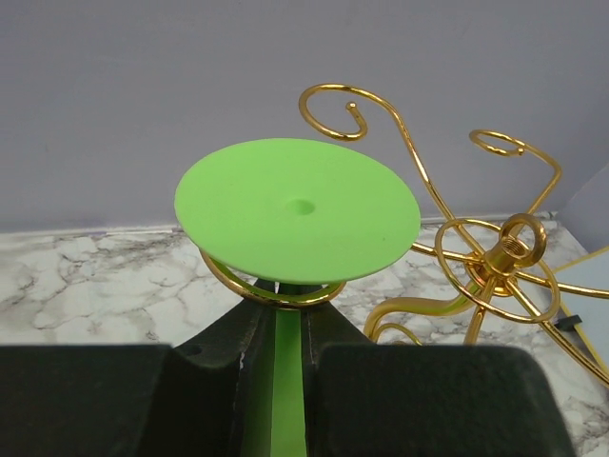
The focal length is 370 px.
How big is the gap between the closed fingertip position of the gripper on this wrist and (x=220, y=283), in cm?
36.5

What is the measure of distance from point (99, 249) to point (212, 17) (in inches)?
12.45

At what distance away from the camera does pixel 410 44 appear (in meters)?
0.42

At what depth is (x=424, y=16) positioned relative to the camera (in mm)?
400

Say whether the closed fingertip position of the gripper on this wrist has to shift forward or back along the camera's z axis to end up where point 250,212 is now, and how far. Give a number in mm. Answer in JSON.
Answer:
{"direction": "back", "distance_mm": 40}

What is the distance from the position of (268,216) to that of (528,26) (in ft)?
1.66

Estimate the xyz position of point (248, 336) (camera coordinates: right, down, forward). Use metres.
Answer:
(-0.013, 0.023, 0.084)

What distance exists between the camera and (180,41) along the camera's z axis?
35.3cm

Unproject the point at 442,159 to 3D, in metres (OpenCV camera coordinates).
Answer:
(0.217, -0.119, 0.602)

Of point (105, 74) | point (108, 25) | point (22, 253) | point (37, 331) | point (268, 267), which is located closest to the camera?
point (268, 267)

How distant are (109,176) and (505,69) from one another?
52.8cm

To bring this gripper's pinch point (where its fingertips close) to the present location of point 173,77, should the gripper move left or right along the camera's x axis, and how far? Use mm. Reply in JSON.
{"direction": "left", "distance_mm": 130}

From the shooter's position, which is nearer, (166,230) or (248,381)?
(248,381)

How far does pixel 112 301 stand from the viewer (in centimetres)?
43.8

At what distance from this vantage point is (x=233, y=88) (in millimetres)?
405

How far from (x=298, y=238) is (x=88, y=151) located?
16.14 inches

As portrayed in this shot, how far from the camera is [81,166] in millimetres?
430

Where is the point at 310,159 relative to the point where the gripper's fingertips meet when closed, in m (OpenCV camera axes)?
(0.008, -0.045, -0.018)

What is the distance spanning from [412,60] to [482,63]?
106mm

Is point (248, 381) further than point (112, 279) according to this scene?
No

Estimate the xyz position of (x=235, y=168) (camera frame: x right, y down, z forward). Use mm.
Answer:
(-24, -22, 125)

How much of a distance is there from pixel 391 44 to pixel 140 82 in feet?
0.90

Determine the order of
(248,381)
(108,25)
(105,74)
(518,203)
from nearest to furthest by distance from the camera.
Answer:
1. (248,381)
2. (108,25)
3. (105,74)
4. (518,203)

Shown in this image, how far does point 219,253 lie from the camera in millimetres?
97

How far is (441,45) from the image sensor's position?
17.08 inches

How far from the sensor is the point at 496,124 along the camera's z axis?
573 mm

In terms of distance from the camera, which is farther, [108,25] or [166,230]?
[166,230]
